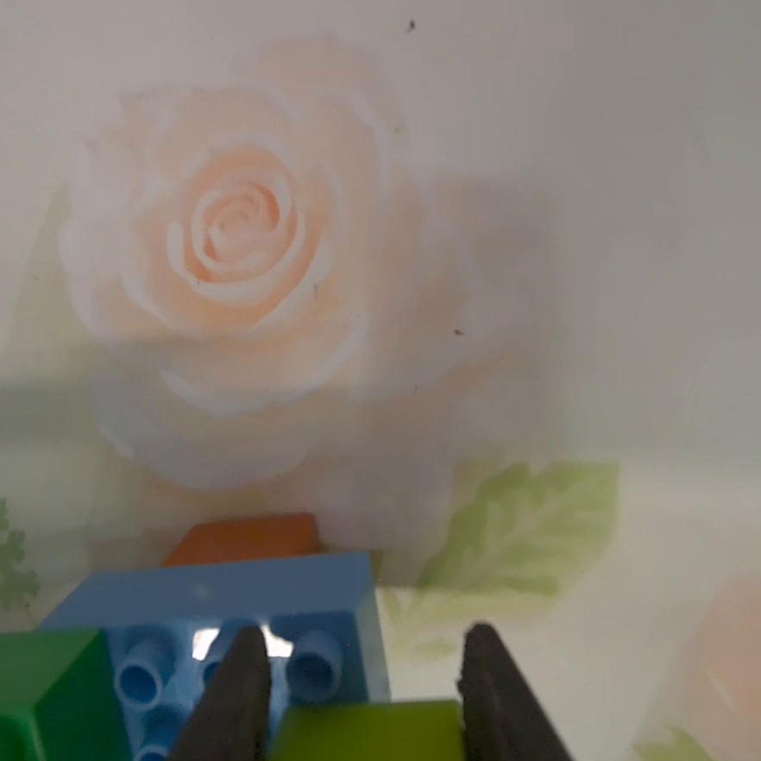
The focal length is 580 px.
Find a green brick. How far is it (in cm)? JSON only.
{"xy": [371, 754], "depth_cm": 8.0}
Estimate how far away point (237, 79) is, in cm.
13.7
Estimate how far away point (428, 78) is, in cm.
12.8
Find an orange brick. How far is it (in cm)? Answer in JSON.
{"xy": [267, 535], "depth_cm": 13.9}
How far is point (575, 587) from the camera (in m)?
0.133
